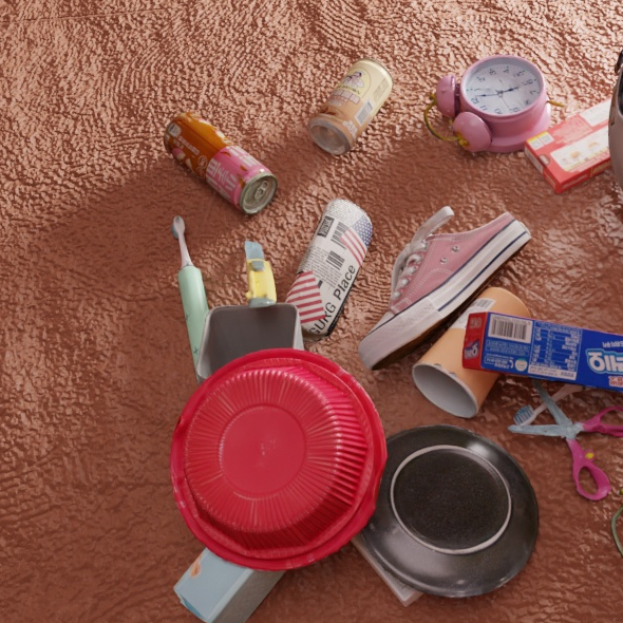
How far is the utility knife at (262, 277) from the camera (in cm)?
100.9
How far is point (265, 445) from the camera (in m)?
0.789
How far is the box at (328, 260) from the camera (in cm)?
103.8
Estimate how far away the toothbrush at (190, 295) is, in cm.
105.9
